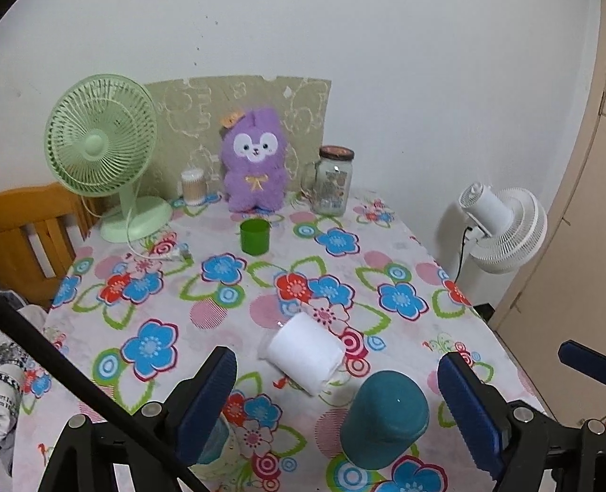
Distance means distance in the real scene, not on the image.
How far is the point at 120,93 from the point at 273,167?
349 millimetres

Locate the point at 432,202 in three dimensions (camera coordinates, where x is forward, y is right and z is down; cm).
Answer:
(85.5, 40.9, -14.7)

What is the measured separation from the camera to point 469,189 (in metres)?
0.736

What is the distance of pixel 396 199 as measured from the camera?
822mm

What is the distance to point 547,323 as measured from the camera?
95.1 cm

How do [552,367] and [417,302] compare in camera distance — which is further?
[552,367]

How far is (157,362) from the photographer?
0.307 metres

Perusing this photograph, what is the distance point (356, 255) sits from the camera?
1.695 ft

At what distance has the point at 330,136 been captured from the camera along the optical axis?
678 mm

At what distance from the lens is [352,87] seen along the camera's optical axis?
61.3 centimetres

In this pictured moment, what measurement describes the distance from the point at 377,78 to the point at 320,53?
0.152 metres

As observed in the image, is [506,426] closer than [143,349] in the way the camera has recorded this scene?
Yes

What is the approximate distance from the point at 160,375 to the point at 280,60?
622 millimetres

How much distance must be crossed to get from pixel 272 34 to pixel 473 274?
120.9 centimetres

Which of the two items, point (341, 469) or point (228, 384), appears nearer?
point (228, 384)

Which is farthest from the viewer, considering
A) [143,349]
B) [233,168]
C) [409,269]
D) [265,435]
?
[233,168]

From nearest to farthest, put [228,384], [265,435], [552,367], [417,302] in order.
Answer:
1. [228,384]
2. [265,435]
3. [417,302]
4. [552,367]

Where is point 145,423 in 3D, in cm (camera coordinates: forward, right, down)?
(6.3, -4.8, 4.9)

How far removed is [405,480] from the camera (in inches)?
8.09

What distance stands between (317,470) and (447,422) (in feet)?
0.526

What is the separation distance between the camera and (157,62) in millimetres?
476

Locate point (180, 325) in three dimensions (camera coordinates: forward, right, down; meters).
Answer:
(0.359, -0.169, 0.104)

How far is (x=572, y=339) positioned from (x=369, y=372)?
47.48 inches
